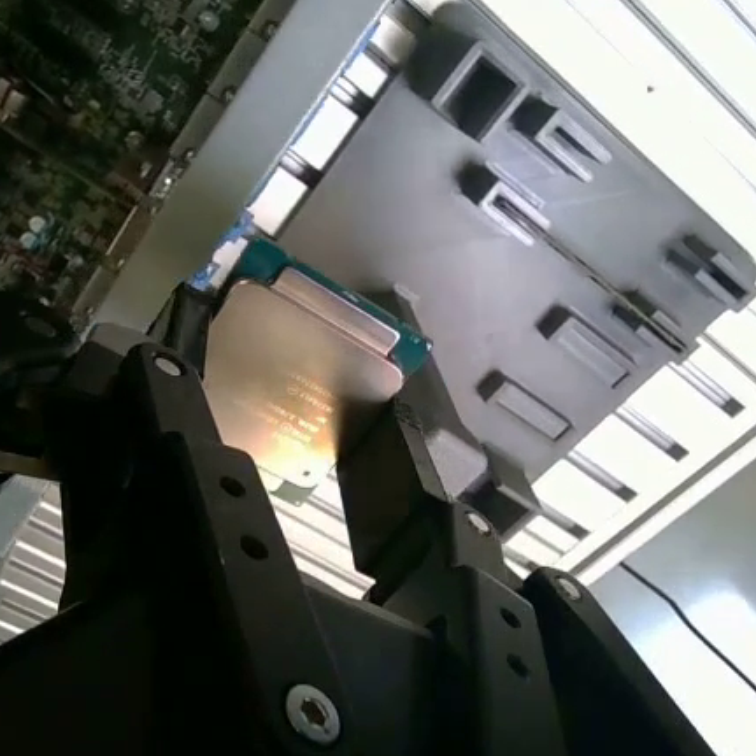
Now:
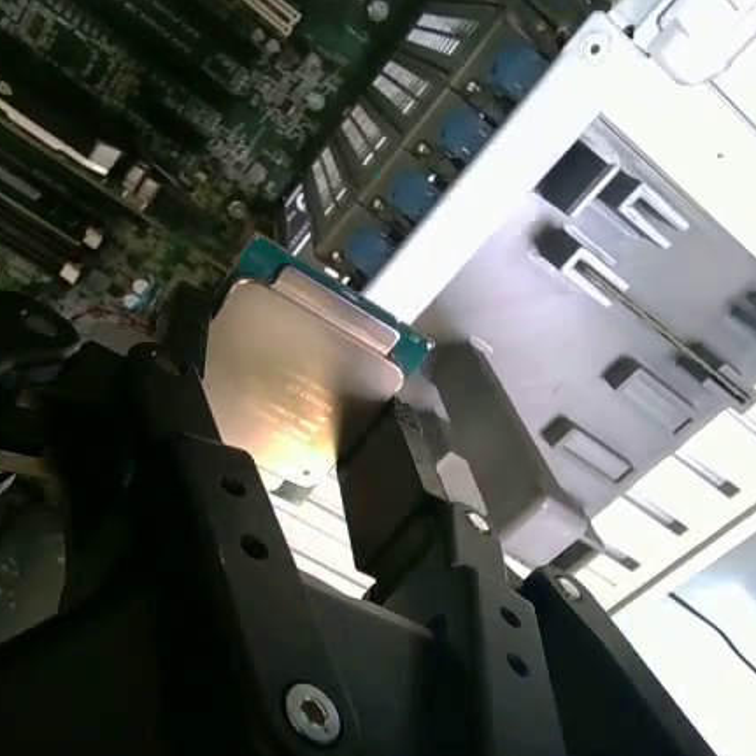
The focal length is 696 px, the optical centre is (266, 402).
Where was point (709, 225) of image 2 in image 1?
[635, 158]
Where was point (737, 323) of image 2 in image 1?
[674, 269]
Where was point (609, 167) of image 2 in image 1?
[518, 87]
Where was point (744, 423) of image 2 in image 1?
[688, 380]
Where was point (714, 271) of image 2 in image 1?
[645, 210]
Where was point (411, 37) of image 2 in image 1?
out of view
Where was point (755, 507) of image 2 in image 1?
[703, 471]
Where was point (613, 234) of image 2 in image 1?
[538, 172]
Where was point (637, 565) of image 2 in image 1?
[586, 533]
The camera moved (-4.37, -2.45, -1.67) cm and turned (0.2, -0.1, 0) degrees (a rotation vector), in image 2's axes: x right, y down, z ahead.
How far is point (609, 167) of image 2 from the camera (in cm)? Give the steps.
Same point in image 1: (518, 87)
Lens distortion: small
Corrected for the turn = (518, 87) rotated by (-0.2, 0.1, 0) degrees = (519, 90)
Parallax in x = 519 - 609 = -90 px
Pixels from centre = 519 - 266 = 253 px
Depth = (focal length * move right - pixels from centre * move ahead) / parallax = (696 * (-4.37) - 253 * (-1.67)) / (-90) = (-3041.52 - (-422.51)) / (-90) = -2619.01 / (-90) = 29.1 cm
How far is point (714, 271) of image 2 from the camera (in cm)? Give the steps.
Same point in image 1: (645, 210)
Lens distortion: small
Corrected for the turn = (645, 210) rotated by (-0.2, 0.1, 0) degrees = (646, 212)
Parallax in x = 646 - 714 = -68 px
Pixels from centre = 646 - 266 = 380 px
Depth = (focal length * move right - pixels from centre * move ahead) / parallax = (696 * (-4.37) - 380 * (-1.67)) / (-68) = (-3041.52 - (-634.6)) / (-68) = -2406.92 / (-68) = 35.4 cm
